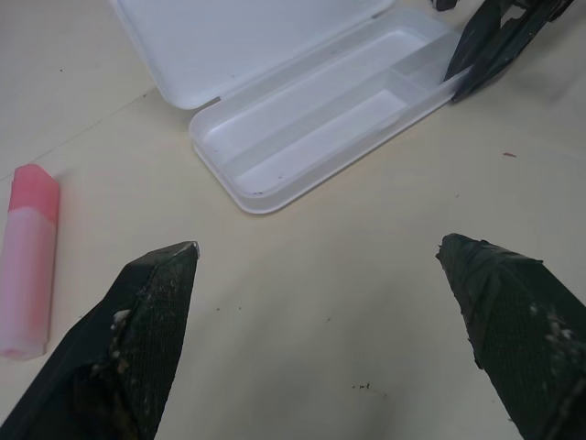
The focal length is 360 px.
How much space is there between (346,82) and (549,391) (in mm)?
242

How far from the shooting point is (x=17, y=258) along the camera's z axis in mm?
196

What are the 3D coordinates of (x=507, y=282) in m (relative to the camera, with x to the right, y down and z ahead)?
(0.043, 0.011, 0.072)

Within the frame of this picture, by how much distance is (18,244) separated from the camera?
0.20 metres

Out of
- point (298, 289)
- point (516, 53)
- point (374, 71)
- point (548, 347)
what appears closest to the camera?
point (548, 347)

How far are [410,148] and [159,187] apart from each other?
6.33 inches

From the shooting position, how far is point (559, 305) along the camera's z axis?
0.06m

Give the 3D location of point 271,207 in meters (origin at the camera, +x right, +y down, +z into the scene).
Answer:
(-0.012, -0.010, 0.207)

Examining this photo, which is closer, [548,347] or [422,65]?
[548,347]

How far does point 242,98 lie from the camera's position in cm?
26.0

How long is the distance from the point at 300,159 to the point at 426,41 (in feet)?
0.48

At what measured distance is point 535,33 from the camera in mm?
217

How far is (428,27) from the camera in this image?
0.28 m

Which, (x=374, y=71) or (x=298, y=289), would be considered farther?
(x=374, y=71)

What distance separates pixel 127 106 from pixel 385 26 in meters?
0.22

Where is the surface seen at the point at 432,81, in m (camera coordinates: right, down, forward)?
(0.096, -0.099, 0.245)

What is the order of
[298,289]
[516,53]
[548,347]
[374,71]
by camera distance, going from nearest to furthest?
[548,347], [298,289], [516,53], [374,71]

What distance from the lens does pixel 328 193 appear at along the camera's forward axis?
0.695 ft

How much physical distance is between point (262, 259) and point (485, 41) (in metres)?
0.19

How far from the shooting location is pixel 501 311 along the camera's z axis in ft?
0.24

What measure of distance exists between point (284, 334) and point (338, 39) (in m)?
0.23

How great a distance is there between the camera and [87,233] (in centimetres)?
22.5

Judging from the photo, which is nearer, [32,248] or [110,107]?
[32,248]
